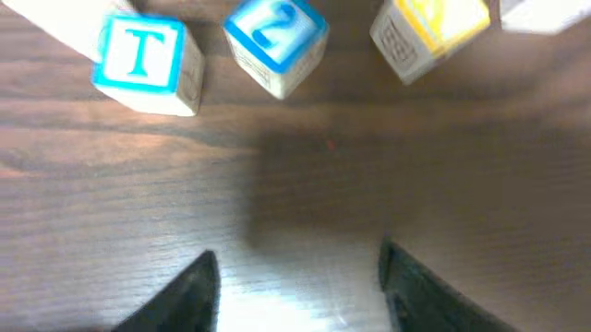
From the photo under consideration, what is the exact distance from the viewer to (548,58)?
15.1cm

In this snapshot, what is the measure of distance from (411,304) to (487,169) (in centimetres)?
10.4

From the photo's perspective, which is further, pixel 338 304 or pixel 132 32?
pixel 338 304

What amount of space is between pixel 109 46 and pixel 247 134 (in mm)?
64

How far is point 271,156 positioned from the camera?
141mm

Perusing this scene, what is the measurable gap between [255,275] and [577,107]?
179 millimetres

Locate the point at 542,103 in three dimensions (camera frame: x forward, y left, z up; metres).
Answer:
(0.148, -0.125, 0.031)

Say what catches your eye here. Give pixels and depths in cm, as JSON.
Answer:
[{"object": "yellow cube", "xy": [429, 29], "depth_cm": 11.7}]

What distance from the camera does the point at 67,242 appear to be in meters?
0.133

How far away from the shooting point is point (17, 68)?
0.459 ft

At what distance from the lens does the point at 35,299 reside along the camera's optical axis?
13.0 centimetres

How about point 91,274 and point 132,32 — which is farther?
point 91,274

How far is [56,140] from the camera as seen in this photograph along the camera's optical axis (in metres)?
0.137

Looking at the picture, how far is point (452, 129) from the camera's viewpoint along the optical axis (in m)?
0.145

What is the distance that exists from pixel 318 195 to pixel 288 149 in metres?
0.025

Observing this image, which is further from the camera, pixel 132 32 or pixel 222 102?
pixel 222 102

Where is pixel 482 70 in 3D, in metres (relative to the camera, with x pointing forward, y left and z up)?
(0.149, -0.095, 0.047)

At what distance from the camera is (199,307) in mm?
76
